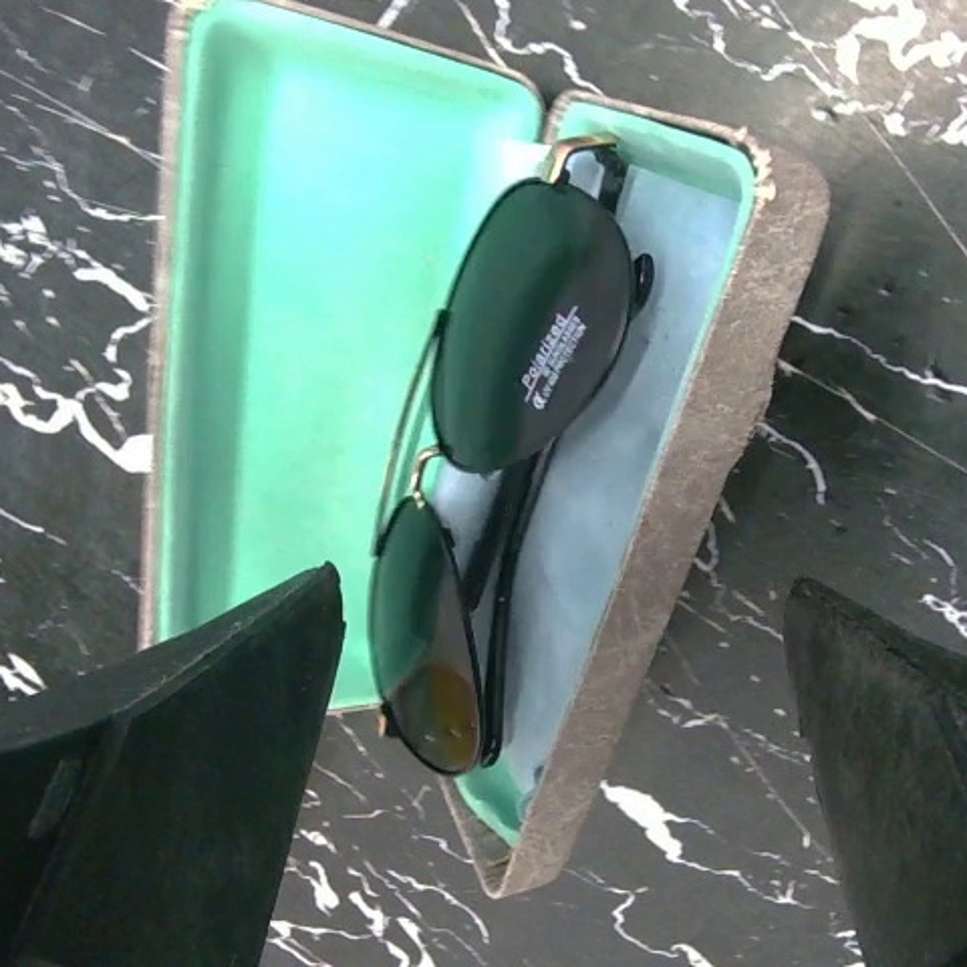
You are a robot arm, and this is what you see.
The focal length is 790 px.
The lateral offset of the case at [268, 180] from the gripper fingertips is 5cm left.
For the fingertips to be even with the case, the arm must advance 6cm.
